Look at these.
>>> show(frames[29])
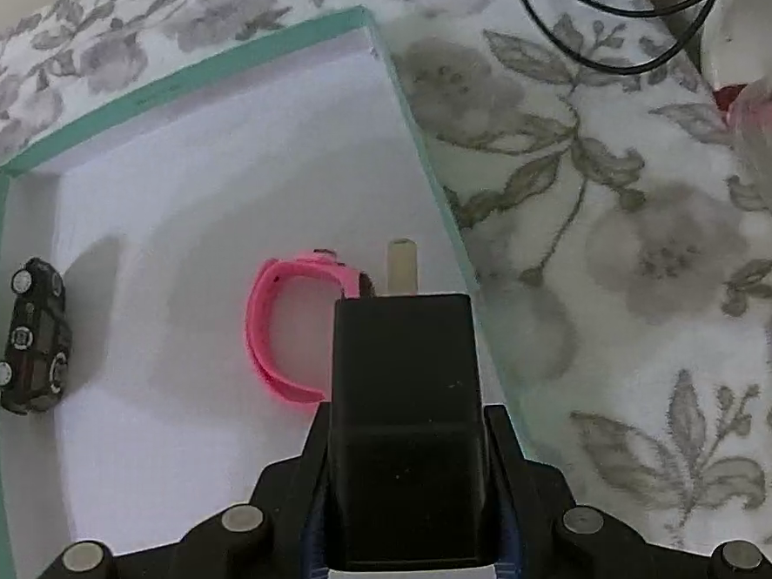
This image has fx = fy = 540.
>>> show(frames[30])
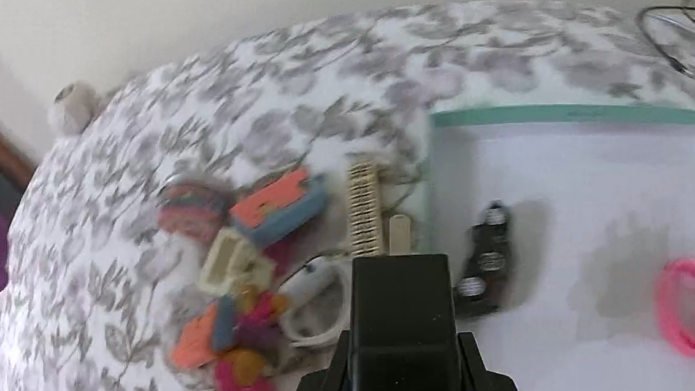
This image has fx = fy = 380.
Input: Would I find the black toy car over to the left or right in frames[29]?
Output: left
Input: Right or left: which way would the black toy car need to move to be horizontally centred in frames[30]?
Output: left
